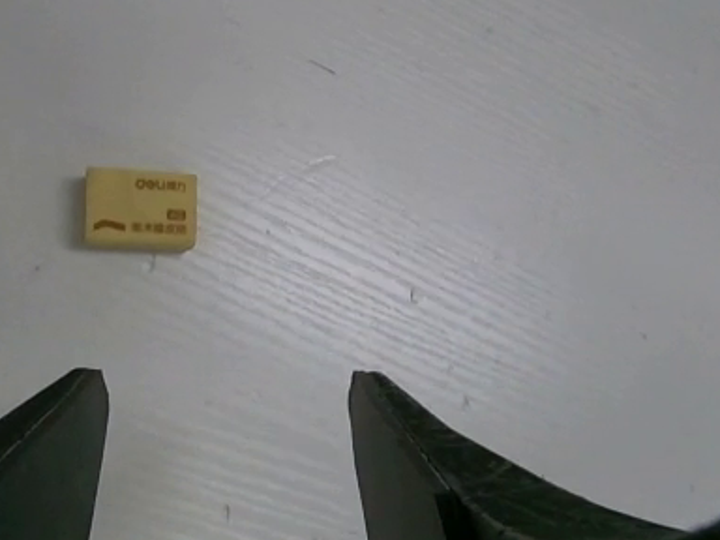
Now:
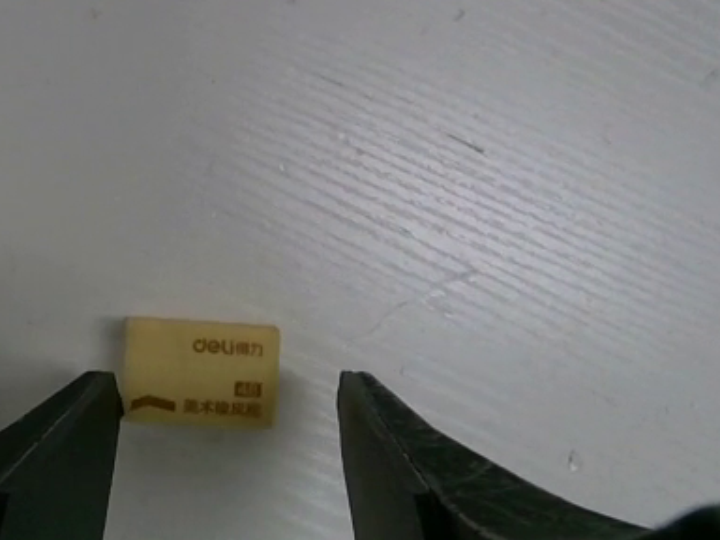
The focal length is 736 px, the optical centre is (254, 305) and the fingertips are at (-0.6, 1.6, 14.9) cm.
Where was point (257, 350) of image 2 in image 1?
[181, 187]
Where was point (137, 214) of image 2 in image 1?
[91, 103]
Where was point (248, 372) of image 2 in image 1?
[176, 202]
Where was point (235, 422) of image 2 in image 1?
[168, 241]
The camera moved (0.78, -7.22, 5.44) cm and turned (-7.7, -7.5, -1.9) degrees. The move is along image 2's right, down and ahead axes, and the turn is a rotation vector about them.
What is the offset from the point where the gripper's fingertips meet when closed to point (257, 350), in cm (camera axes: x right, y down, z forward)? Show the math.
Match in image 1: (181, 187)
Lens distortion: small
With the camera's turn undone = (181, 187) rotated by (7.7, 7.5, 1.9) degrees = (283, 82)
Parallax in y = 82 − 350 = -268 px
Pixels from centre = 82 − 305 = -223 px
Depth = (focal length × move down − pixels from centre × move ahead) / parallax = (736 × (-7.22) − (-223) × 5.44) / (-268) = (-5313.92 − (-1213.12)) / (-268) = -4100.8 / (-268) = 15.3 cm
Right of the camera = (x − centre x) × depth / focal length = (257 − 254) × 15.3 / 736 = 0.1 cm
Down from the camera = (y − centre y) × depth / focal length = (350 − 305) × 15.3 / 736 = 0.9 cm
Offset = (right, down, depth) − fingertips = (0.1, 0.9, 15.3) − (-0.6, 1.6, 14.9) = (0.7, -0.7, 0.4) cm
If I closed now, would that point be between the fingertips? maybe
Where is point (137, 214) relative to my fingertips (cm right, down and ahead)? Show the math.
Match in image 1: (91, 103)
Lens distortion: small
With the camera's turn undone = (91, 103) rotated by (7.7, 7.5, 1.9) degrees = (193, -7)
Parallax in y = -7 − 214 = -221 px
Pixels from centre = -7 − 305 = -312 px
Depth = (focal length × move down − pixels from centre × move ahead) / parallax = (736 × (-7.22) − (-312) × 5.44) / (-221) = (-5313.92 − (-1697.28)) / (-221) = -3616.64 / (-221) = 16.4 cm
Right of the camera = (x − centre x) × depth / focal length = (137 − 254) × 16.4 / 736 = -2.6 cm
Down from the camera = (y − centre y) × depth / focal length = (214 − 305) × 16.4 / 736 = -2.0 cm
Offset = (right, down, depth) − fingertips = (-2.6, -2.0, 16.4) − (-0.6, 1.6, 14.9) = (-2.0, -3.6, 1.5) cm
If I closed now, would that point be between the fingertips? no
